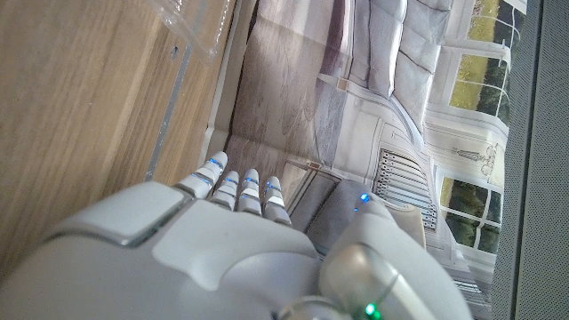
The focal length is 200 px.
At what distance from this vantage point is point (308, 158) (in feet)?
1.43

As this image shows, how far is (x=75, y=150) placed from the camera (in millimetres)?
145

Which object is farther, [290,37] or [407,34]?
[407,34]

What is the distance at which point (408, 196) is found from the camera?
46.4 centimetres

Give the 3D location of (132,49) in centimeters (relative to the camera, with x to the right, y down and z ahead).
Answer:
(-13.1, -9.4, 17.4)

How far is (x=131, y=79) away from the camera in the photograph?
0.600 ft

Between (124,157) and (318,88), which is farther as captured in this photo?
(318,88)

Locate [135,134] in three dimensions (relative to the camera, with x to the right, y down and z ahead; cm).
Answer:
(-15.4, -3.0, 21.0)

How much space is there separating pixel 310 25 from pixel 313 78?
114 mm

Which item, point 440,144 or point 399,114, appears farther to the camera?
point 440,144

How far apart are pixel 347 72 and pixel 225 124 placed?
302 millimetres

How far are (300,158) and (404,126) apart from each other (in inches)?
12.06

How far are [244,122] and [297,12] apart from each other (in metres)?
0.25

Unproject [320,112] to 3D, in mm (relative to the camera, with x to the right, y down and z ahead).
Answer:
(88, -107, 436)

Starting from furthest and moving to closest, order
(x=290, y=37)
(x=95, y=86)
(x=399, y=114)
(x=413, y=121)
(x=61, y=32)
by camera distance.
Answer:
(x=413, y=121), (x=399, y=114), (x=290, y=37), (x=95, y=86), (x=61, y=32)

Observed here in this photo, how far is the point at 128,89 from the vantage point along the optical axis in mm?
183

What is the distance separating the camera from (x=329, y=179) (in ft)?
1.43

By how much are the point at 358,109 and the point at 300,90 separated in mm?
142

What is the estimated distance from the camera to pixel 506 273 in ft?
3.33

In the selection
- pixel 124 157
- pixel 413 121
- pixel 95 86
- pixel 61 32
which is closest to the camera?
pixel 61 32

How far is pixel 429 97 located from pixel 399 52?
16.0 cm

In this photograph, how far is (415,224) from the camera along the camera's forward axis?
0.47 metres

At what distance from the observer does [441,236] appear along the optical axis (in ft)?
1.58
